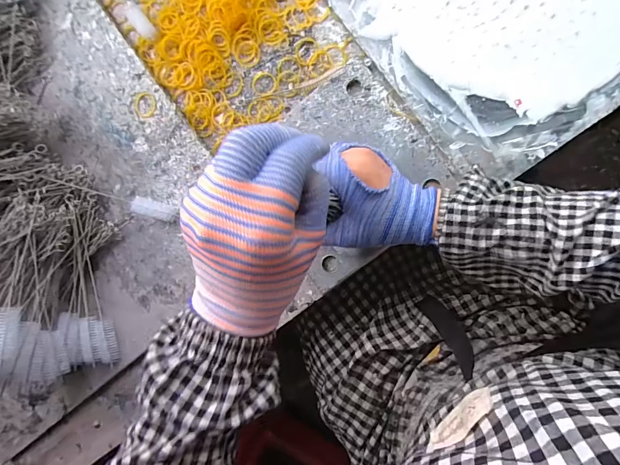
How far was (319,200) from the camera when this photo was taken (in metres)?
0.236

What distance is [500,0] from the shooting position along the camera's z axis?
35.5cm

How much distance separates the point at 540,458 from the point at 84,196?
505 millimetres

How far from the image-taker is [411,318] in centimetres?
45.8

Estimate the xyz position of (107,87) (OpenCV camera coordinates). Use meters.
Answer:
(-0.242, -0.175, 0.463)

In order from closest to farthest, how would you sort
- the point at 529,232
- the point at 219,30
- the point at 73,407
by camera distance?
1. the point at 529,232
2. the point at 219,30
3. the point at 73,407

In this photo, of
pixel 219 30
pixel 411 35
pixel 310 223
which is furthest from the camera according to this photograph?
pixel 219 30

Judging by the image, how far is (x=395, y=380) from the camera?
44.6 cm

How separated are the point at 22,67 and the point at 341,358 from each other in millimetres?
527

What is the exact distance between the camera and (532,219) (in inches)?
10.94

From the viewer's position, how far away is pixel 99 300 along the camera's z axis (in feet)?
1.512

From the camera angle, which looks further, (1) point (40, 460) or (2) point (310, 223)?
(1) point (40, 460)

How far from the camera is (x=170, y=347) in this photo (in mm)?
255

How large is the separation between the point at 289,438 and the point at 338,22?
40.74 inches

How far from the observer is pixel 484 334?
1.312 ft

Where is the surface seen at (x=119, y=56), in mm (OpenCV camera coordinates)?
(-225, -212, 457)

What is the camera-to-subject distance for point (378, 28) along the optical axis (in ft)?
1.276

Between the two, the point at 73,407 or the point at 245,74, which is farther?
the point at 73,407

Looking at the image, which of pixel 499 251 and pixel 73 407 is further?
pixel 73 407

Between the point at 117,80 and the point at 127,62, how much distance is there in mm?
25

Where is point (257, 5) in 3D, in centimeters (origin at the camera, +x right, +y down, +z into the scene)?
(-5.8, -26.0, 42.2)

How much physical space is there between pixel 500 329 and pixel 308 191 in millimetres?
310

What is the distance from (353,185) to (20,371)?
0.393 meters
